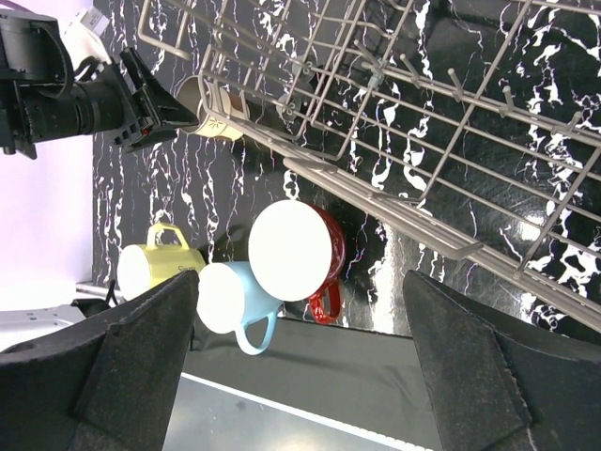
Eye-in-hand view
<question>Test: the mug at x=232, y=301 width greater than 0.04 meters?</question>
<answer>Yep.</answer>
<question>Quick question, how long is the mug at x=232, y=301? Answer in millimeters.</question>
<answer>Approximately 121 millimeters.</answer>
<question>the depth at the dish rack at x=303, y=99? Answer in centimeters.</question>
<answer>Roughly 48.4 centimeters.</answer>
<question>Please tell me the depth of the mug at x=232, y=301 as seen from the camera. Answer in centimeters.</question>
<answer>Close to 42.7 centimeters.</answer>
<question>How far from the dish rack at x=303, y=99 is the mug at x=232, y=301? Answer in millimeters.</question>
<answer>approx 274 millimeters</answer>
